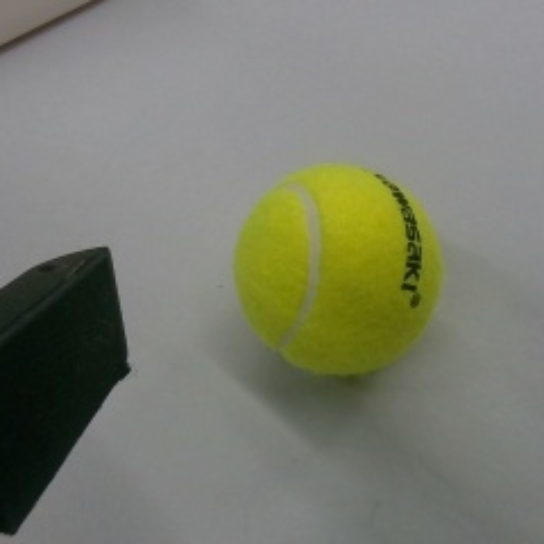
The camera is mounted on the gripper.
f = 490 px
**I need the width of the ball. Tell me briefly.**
Maybe 6.1 centimeters.

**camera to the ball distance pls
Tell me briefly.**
Estimated at 13.0 centimeters.

